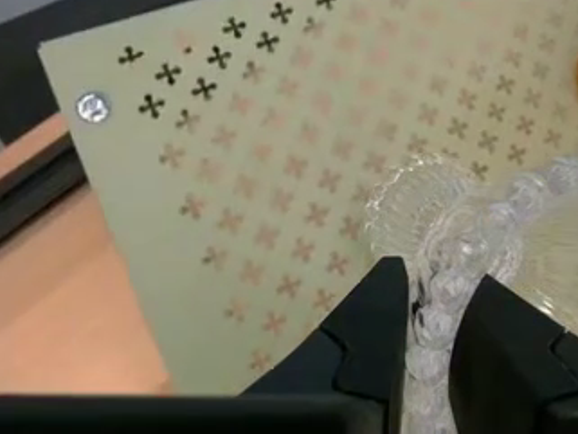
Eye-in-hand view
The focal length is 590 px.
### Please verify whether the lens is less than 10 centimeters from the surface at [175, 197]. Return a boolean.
false

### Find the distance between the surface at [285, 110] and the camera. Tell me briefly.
It's about 17.8 centimeters away.

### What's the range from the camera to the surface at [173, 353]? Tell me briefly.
Close to 16.4 centimeters.

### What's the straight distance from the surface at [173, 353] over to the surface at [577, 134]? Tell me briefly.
About 15.0 centimeters.

